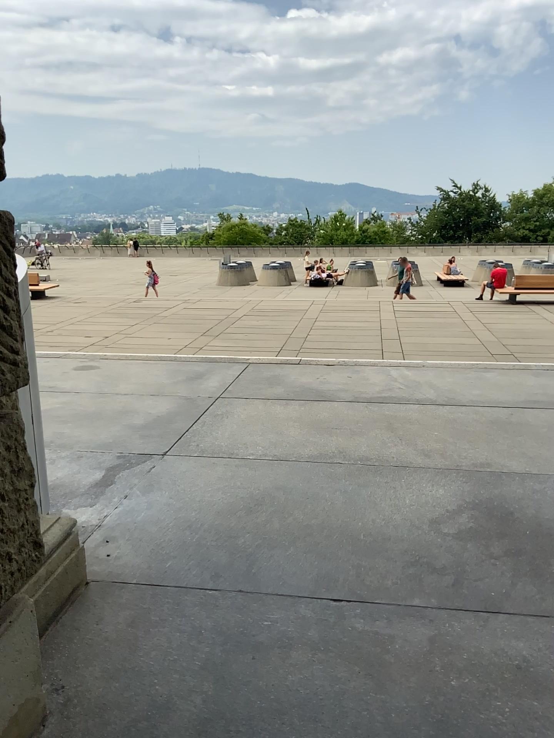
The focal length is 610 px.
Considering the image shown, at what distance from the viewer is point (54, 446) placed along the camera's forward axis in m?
3.95

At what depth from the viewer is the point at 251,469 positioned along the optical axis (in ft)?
11.8

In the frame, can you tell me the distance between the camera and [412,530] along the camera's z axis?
2.85m

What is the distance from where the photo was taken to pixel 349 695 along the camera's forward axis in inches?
73.0

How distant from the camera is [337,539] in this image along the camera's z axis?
9.11 ft

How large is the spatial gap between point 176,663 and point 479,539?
1463mm

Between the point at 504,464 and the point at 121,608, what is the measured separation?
7.81 feet

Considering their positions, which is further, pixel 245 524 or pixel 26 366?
pixel 245 524

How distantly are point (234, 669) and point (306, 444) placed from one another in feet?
7.01

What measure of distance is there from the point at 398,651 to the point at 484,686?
284 millimetres

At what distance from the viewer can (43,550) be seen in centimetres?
185

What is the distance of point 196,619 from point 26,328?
48.5 inches

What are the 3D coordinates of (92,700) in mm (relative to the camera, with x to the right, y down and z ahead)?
(-556, 999, 1839)

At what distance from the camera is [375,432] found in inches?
166

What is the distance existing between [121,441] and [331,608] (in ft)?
7.29

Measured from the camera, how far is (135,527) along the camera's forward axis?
114 inches

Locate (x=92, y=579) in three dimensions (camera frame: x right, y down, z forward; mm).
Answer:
(-746, 855, 2469)

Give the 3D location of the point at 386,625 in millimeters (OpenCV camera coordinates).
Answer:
(384, 916, 2176)

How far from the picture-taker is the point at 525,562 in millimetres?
2580
